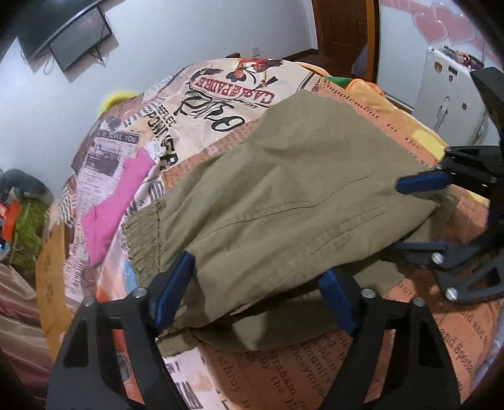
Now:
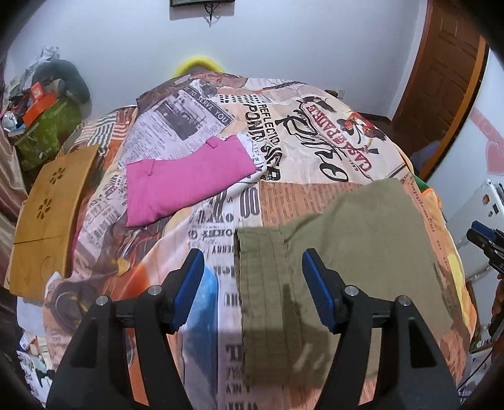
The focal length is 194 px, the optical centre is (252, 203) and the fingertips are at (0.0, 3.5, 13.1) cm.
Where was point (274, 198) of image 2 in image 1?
[176, 179]
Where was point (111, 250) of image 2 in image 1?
[89, 291]
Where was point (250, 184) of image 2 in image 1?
[151, 181]
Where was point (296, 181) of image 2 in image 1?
[193, 153]
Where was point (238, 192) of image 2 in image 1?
[145, 193]
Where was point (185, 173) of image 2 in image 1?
[115, 201]
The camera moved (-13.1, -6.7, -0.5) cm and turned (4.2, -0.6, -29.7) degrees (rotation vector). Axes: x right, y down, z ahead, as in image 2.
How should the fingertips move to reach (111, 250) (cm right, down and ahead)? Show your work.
In image 1: (89, 291)
Lens distortion: too large to triangulate
Depth by eye ≈ 24.3 cm
Right of the camera ≈ -22.7 cm
Down from the camera ≈ 7.6 cm
From the fingertips = (right, down, depth) - fingertips = (-22.7, 7.6, 24.3) - (0.0, 3.5, 13.1) = (-22.7, 4.1, 11.2) cm
Between the fingers? no
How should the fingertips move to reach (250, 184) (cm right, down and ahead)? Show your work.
In image 1: (151, 181)
Lens distortion: too large to triangulate
Depth by eye ≈ 31.1 cm
Right of the camera = (x - centre x) * depth / focal length = (250 - 252) * 31.1 / 194 = -0.3 cm
Down from the camera = (y - centre y) * depth / focal length = (184 - 203) * 31.1 / 194 = -3.0 cm
From the fingertips = (right, down, depth) - fingertips = (-0.3, -3.0, 31.1) - (0.0, 3.5, 13.1) = (-0.3, -6.5, 18.0) cm
Between the fingers? no
